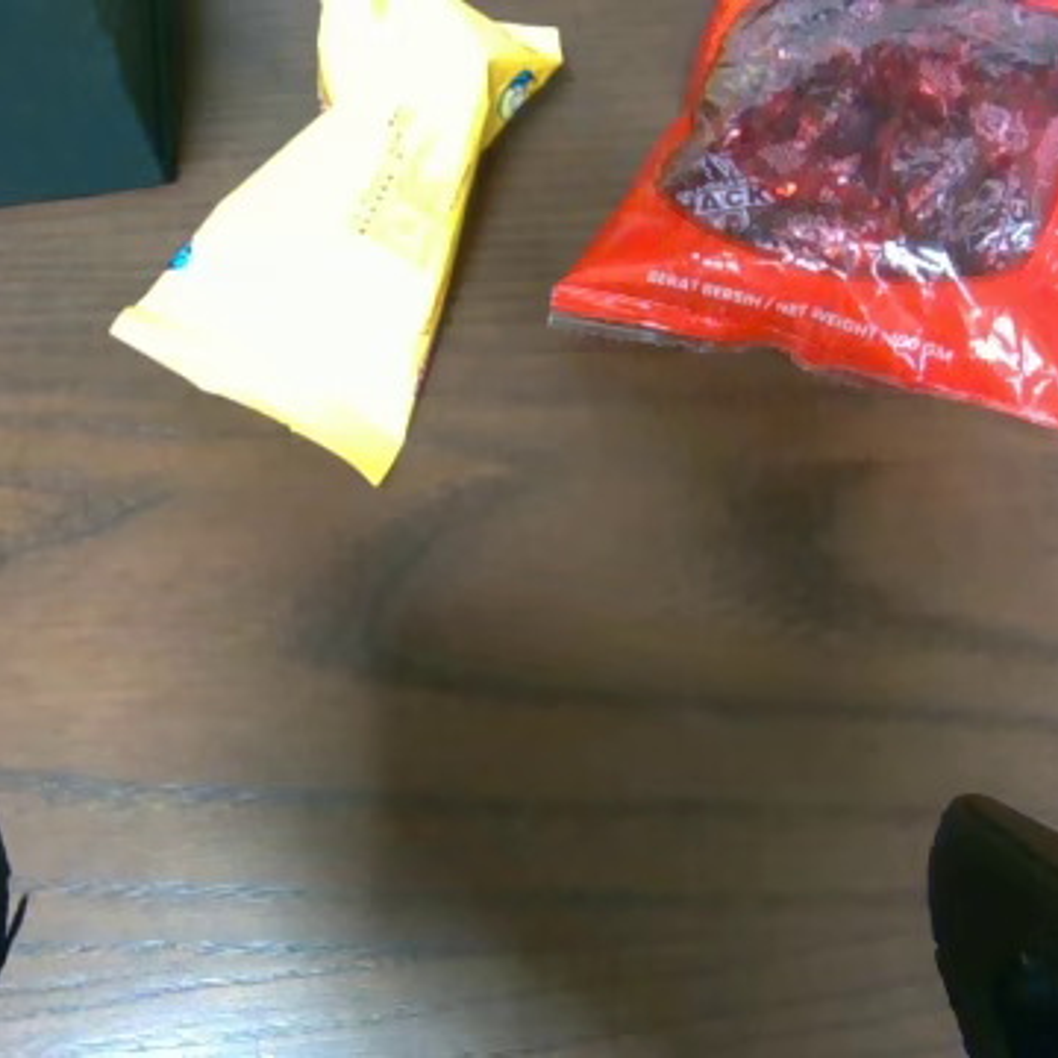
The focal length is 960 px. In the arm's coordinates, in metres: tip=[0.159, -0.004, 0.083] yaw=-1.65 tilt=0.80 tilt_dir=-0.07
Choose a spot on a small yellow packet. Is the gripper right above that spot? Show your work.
Small yellow packet: pixel (283, 312)
Where the gripper would land: (460, 883)
Error right in the image ≈ -0.039 m
Error up in the image ≈ 0.114 m
Image right, in the arm's axes = (cos(yaw), sin(yaw)) = (cos(-1.65), sin(-1.65)) = (-0.079, -0.997)
Image up, in the arm's axes = (-sin(yaw), cos(yaw)) = (0.997, -0.079)
Move = error right × image right + error up × image up = -0.039 × (-0.079, -0.997) + 0.114 × (0.997, -0.079) = (0.117, 0.030) m
Goal = tip + move = (0.159, -0.004) + (0.117, 0.030) = (0.276, 0.026) m
Distance to move = √(0.117² + 0.030²) = 0.121 m
Lined up (within 0.02 m)? 0.121 ≥ 0.02, so no
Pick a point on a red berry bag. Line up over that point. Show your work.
Red berry bag: pixel (853, 224)
Where the gripper would land: (460, 883)
Error right in the image ≈ 0.081 m
Error up in the image ≈ 0.128 m
Image right, in the arm's axes = (cos(yaw), sin(yaw)) = (cos(-1.65), sin(-1.65)) = (-0.079, -0.997)
Image up, in the arm's axes = (-sin(yaw), cos(yaw)) = (0.997, -0.079)
Move = error right × image right + error up × image up = 0.081 × (-0.079, -0.997) + 0.128 × (0.997, -0.079) = (0.121, -0.091) m
Goal = tip + move = (0.159, -0.004) + (0.121, -0.091) = (0.280, -0.095) m
Distance to move = √(0.121² + (-0.091)²) = 0.151 m
Lined up before the move (within 0.02 m)? 0.151 ≥ 0.02, so no
